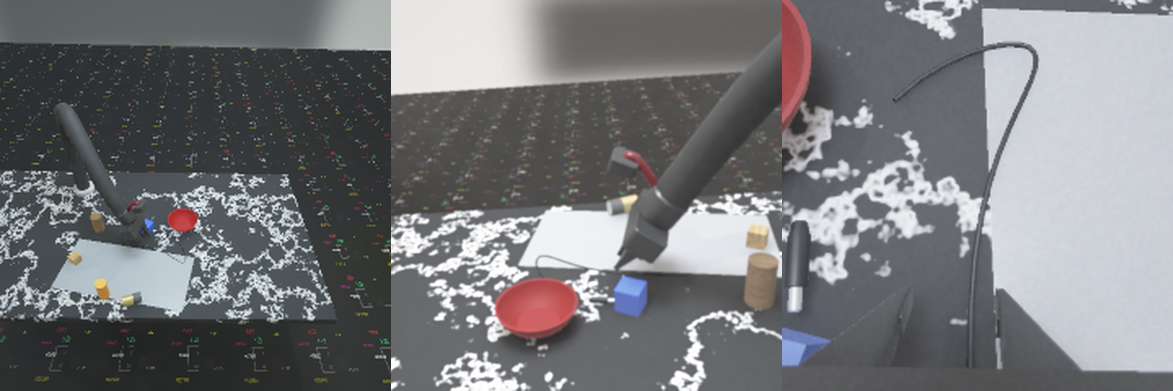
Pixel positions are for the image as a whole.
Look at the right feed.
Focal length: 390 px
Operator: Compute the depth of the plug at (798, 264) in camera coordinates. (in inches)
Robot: The plug at (798, 264) sits about 6.9 inches away.
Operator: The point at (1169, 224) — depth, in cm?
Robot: 20.4 centimetres.
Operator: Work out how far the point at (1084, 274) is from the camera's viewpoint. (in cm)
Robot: 19.3 centimetres or so.
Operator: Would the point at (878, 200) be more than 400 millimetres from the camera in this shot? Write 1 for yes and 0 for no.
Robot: 0
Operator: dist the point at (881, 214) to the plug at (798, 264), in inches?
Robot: 1.7 inches
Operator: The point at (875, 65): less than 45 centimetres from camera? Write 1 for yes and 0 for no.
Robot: 1
